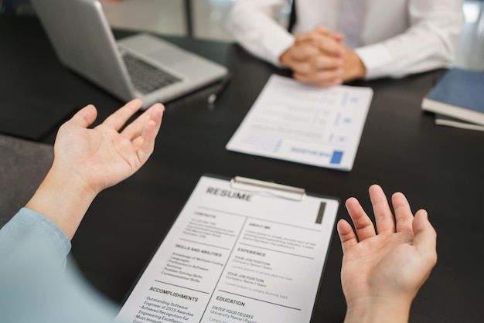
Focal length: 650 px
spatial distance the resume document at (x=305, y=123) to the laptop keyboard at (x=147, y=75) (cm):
32.6
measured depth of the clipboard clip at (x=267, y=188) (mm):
989
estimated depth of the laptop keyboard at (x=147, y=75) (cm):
124.4
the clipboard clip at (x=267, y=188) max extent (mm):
115
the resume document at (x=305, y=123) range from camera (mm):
1136
